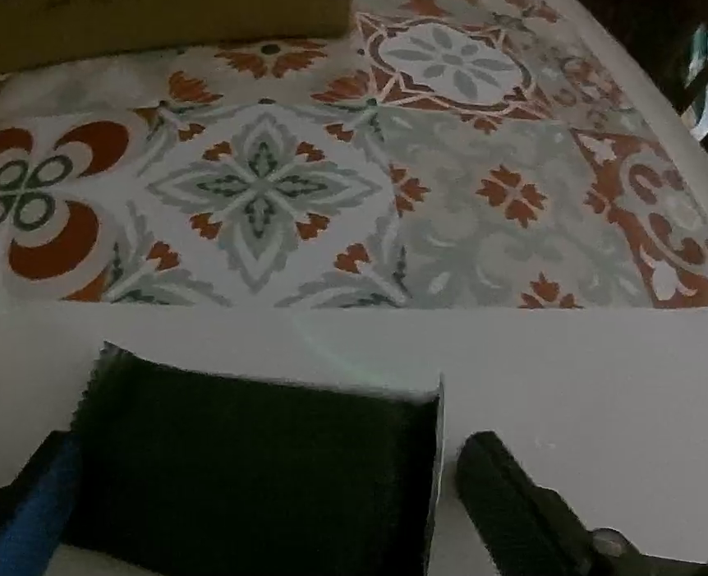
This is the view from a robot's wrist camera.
sensor-to-dark flat snack packet at (255, 504) distance:
10.6 centimetres
the patterned mat at (264, 184) distance from viewpoint:
16.7 centimetres
point (552, 434)/point (71, 201) closer to camera:
point (552, 434)
point (58, 575) camera distance:
8.9 centimetres
point (23, 165) z distance from camera:
16.3 centimetres
depth reading for point (217, 255):
14.8 centimetres
depth to point (609, 272):
16.4 centimetres
point (598, 321) distance from lens:
15.1 centimetres
